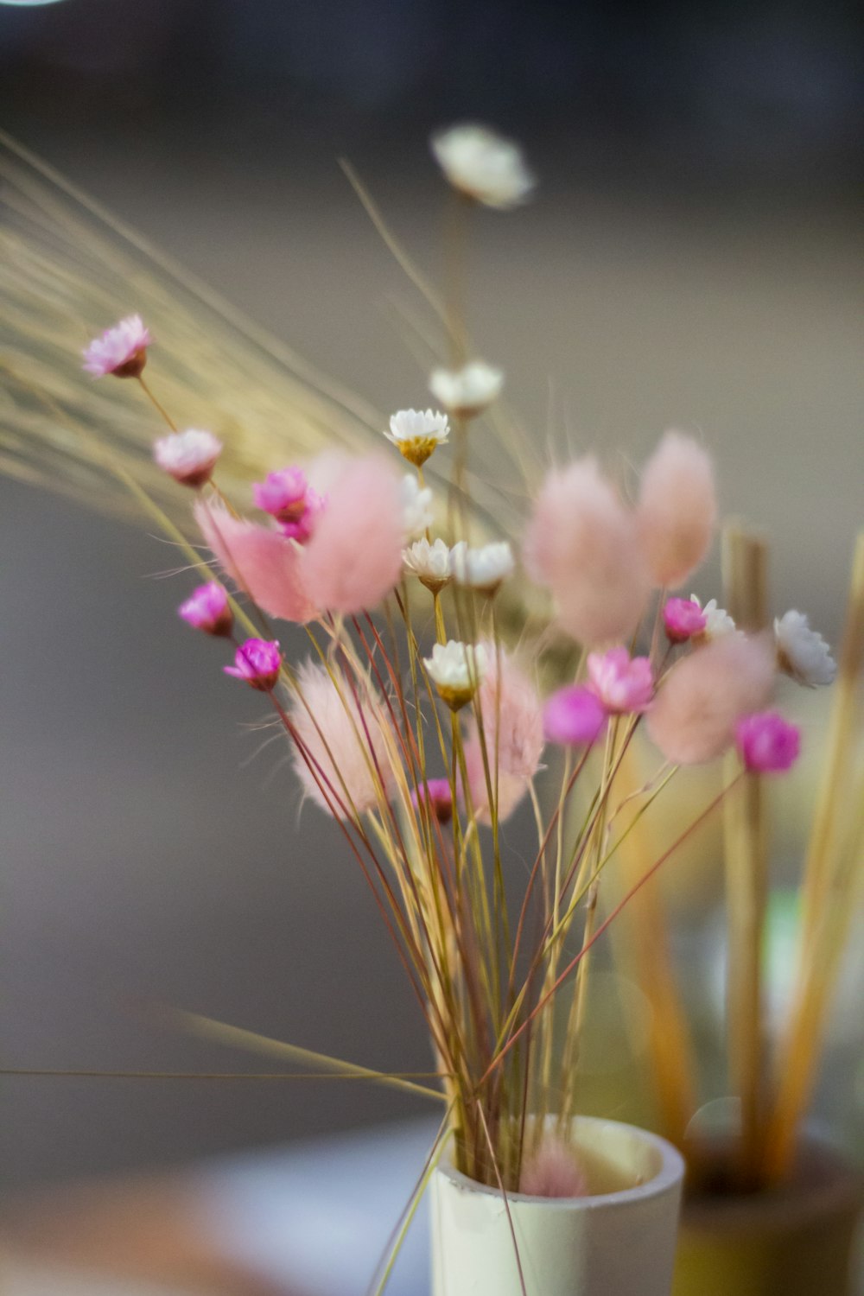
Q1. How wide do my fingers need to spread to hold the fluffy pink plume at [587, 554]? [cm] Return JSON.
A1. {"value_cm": 1.8}

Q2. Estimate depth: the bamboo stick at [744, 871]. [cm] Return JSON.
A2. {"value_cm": 41.3}

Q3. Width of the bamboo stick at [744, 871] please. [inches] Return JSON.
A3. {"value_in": 0.4}

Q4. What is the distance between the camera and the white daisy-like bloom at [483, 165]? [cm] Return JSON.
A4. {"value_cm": 23.4}

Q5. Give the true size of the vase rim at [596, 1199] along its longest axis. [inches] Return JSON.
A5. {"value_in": 1.8}

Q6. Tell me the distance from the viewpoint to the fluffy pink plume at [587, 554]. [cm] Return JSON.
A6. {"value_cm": 25.3}

